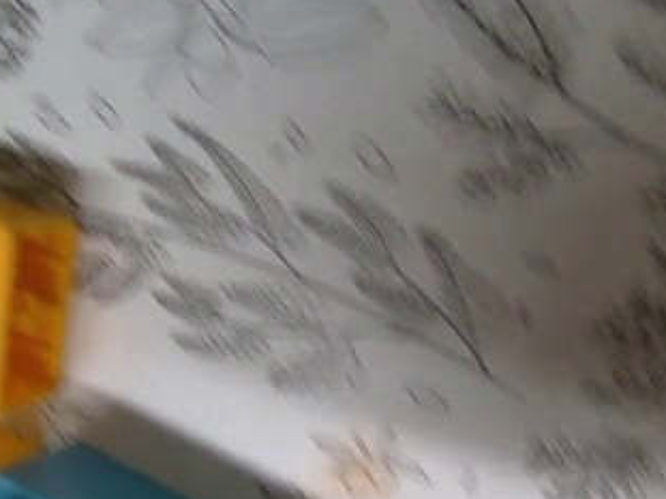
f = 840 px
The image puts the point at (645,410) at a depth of 4.5 inches.
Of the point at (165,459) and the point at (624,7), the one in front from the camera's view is the point at (624,7).
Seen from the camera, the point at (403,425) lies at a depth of 5.1 inches.
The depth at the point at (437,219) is 4.9 inches.
